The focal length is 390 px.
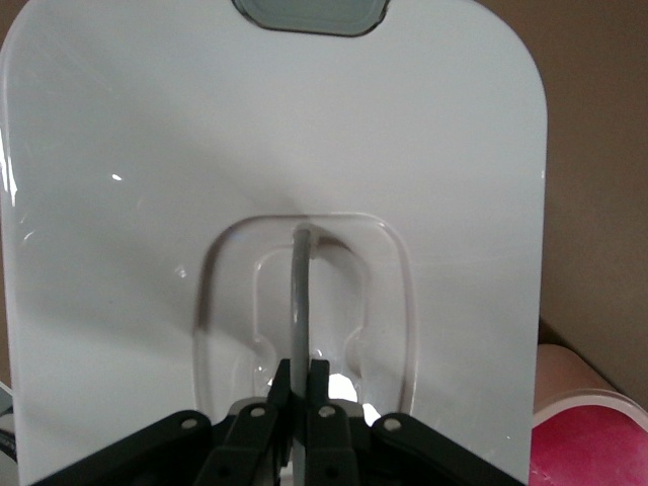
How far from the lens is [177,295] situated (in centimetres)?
15.7

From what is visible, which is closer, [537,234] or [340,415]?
[340,415]

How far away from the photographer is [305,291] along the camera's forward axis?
5.85 inches

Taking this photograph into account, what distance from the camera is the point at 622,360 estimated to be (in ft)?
1.647

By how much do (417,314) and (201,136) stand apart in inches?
4.62

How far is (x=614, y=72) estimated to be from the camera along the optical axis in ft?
1.335

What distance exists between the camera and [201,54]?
0.482 ft

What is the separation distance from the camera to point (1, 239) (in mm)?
142

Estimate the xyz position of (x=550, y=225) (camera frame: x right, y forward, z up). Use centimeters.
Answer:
(26.6, 46.5, 2.6)

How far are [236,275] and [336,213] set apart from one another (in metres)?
0.049

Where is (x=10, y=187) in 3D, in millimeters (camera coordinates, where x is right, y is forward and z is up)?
(-112, 137, 21)

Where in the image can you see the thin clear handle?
(301, 294)

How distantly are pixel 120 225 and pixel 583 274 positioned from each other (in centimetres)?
51.3

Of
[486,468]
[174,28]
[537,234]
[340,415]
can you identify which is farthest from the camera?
[537,234]

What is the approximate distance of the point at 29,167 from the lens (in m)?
0.139

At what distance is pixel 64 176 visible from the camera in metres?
0.143

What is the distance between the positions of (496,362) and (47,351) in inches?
7.43

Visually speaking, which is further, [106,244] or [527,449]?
[527,449]
